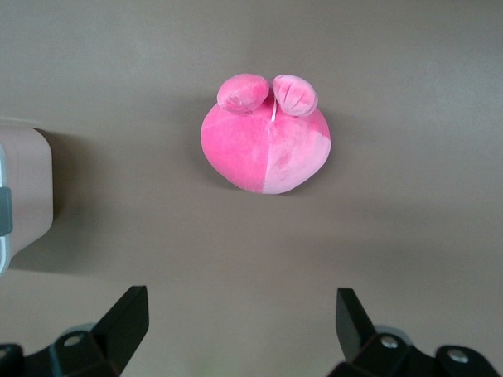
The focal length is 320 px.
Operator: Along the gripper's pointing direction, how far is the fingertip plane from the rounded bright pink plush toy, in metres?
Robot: 0.237 meters
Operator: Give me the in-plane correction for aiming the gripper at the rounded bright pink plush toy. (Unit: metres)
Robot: 0.012 meters to the right, then 0.080 meters up
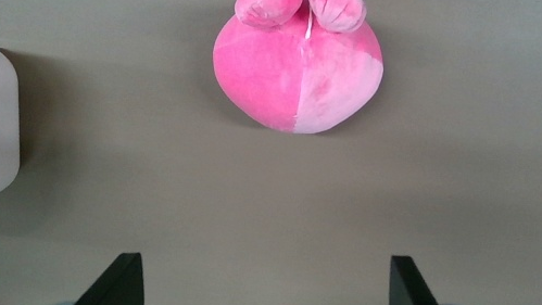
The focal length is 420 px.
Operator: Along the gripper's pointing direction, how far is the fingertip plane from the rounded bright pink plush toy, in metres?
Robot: 0.238 meters
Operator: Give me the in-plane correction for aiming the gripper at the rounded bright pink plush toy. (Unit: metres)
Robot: 0.014 meters to the right, then 0.079 meters up
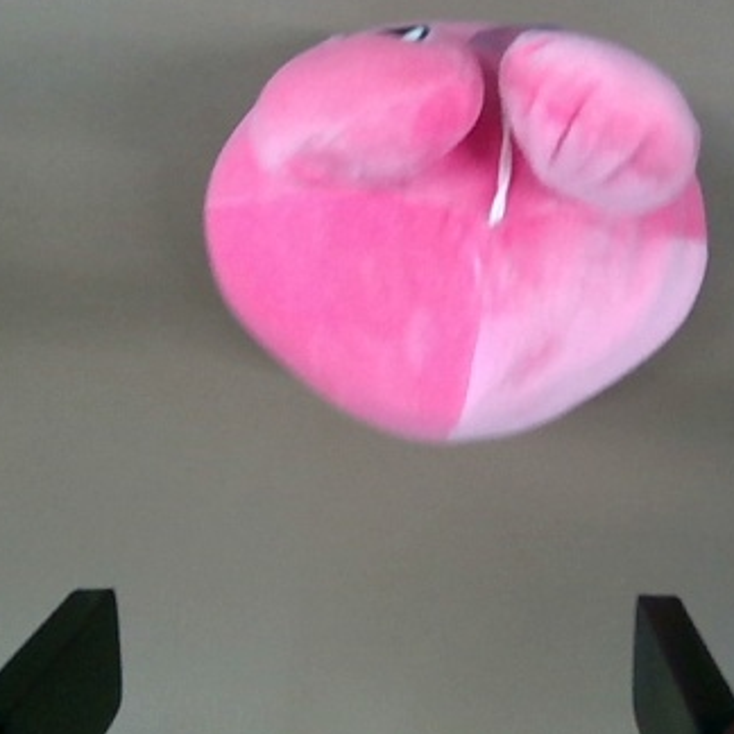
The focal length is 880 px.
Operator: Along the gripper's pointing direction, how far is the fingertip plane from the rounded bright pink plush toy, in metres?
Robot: 0.091 meters
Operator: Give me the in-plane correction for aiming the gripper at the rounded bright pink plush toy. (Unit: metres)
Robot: 0.015 meters to the right, then 0.071 meters up
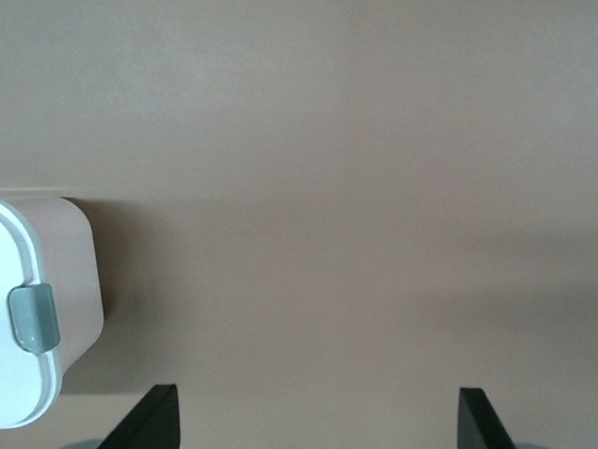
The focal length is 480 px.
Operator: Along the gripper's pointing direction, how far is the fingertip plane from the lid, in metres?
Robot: 0.276 meters
